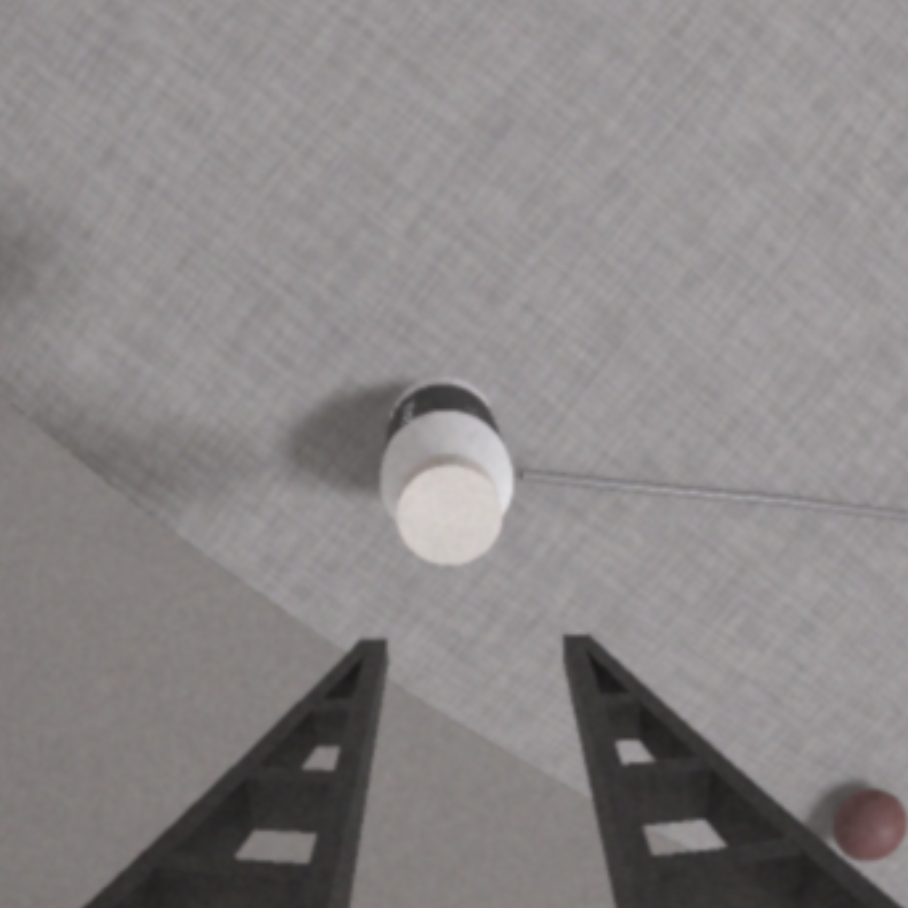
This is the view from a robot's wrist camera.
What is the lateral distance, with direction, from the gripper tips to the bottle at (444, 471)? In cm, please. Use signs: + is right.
-0.8
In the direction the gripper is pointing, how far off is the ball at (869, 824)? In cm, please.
17.7
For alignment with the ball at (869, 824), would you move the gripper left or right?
right
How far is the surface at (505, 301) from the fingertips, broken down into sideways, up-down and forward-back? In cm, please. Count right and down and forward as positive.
[+1.4, -5.5, +19.3]
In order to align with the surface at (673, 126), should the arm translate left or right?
right
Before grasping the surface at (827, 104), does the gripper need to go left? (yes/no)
no
